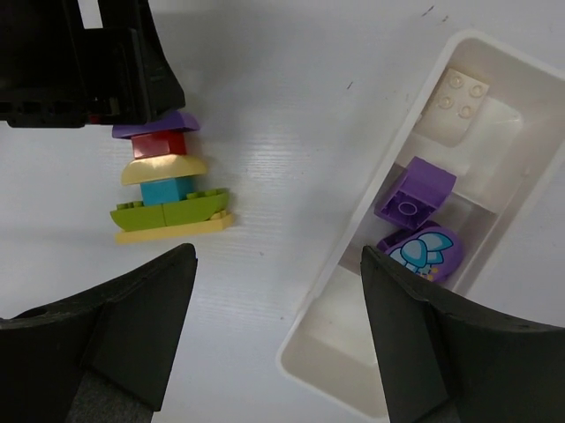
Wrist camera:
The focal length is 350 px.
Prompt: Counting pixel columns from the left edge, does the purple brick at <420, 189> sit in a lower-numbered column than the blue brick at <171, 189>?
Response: no

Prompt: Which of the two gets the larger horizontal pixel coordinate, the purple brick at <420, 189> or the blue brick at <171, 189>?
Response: the purple brick

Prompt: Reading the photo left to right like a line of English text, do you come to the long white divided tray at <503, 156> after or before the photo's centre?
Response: after

